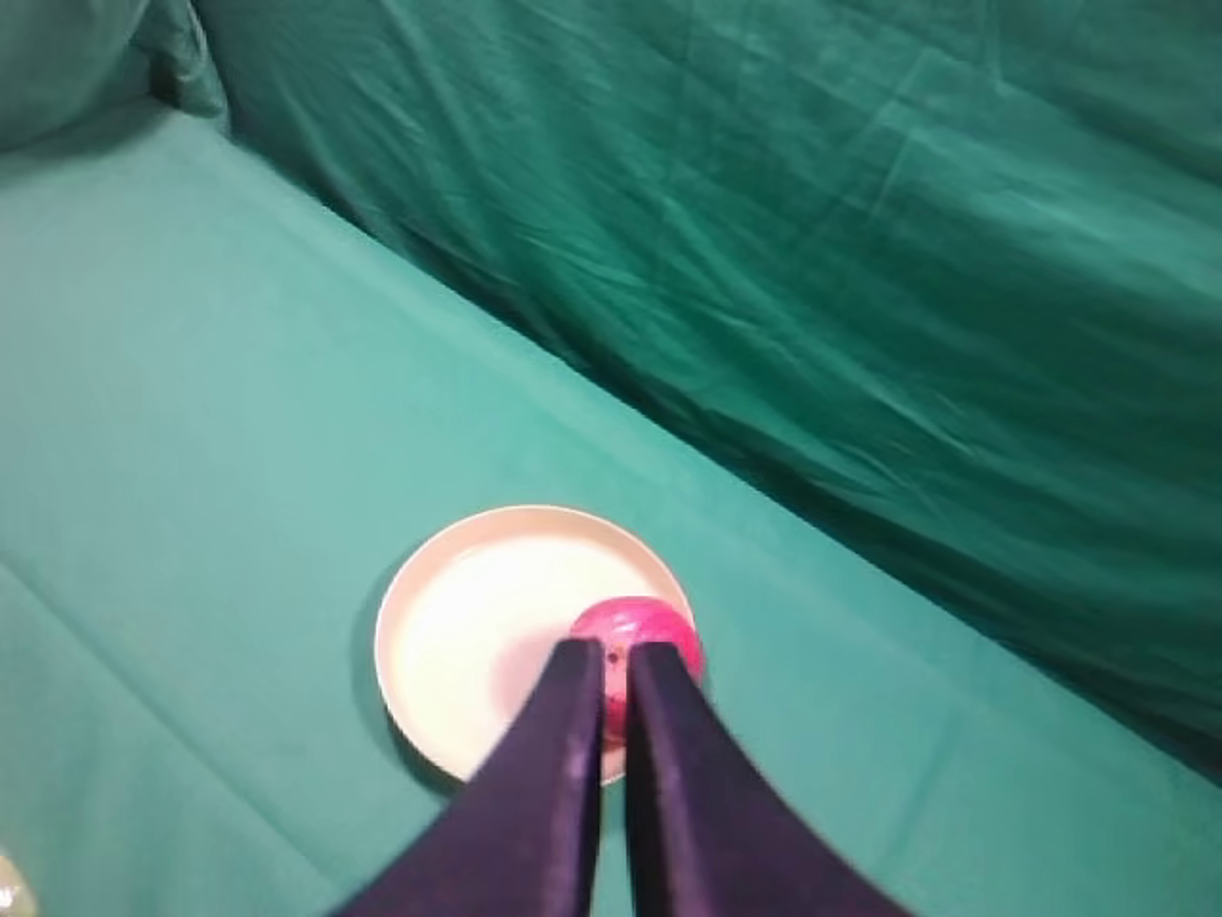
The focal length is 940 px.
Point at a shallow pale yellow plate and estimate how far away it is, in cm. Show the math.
Position in the image: (478, 610)
Edge pixels: (386, 703), (627, 531)
Size in the image = sqrt((627 - 386)**2 + (703 - 531)**2) = 296 px
Real size ~ 17.9 cm
Distance from the camera = focal length * real size / size in the image = 940 * 17.9 / 296 = 56.8 cm
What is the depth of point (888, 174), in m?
0.501
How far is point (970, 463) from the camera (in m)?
0.578
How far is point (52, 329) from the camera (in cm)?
67.0
